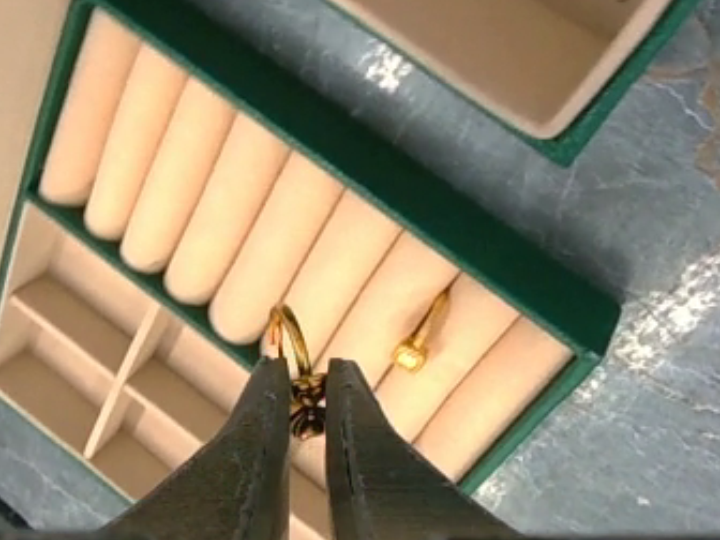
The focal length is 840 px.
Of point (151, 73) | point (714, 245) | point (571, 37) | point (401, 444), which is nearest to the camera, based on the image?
point (401, 444)

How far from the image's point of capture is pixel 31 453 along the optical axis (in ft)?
1.094

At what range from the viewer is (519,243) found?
0.198 m

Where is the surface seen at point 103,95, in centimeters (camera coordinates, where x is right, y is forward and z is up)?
(-6.6, 21.1, 4.5)

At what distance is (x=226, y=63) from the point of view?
19.9cm

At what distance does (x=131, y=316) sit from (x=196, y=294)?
1.79 inches

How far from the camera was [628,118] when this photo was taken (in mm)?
179

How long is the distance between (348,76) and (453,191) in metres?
0.038

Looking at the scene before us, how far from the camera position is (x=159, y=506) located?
0.082 meters

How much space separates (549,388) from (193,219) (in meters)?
0.098

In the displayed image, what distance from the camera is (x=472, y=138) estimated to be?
19.5cm

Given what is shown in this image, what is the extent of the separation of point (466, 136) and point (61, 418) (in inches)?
6.85

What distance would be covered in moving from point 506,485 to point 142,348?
0.112 metres

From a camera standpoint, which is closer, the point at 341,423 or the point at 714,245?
the point at 341,423

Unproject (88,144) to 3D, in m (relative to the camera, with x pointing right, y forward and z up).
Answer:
(-0.073, 0.220, 0.034)

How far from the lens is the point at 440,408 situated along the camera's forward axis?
0.686 ft

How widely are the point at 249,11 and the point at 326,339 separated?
84 millimetres

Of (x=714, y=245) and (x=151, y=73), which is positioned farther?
(x=151, y=73)

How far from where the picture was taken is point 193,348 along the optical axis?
0.833 feet

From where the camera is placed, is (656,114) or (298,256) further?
(298,256)

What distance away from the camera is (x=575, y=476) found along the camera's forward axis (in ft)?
0.734

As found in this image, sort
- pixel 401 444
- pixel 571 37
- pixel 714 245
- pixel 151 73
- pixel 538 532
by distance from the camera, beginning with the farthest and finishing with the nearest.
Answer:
1. pixel 538 532
2. pixel 151 73
3. pixel 714 245
4. pixel 571 37
5. pixel 401 444

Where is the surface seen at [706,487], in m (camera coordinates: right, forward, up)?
(0.084, 0.209, -0.053)
